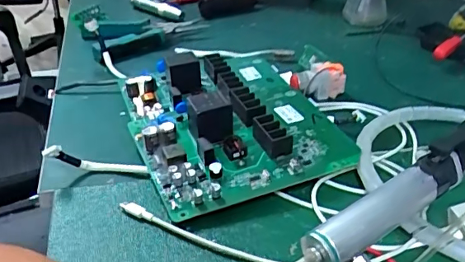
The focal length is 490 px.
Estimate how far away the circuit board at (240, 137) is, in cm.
52.0
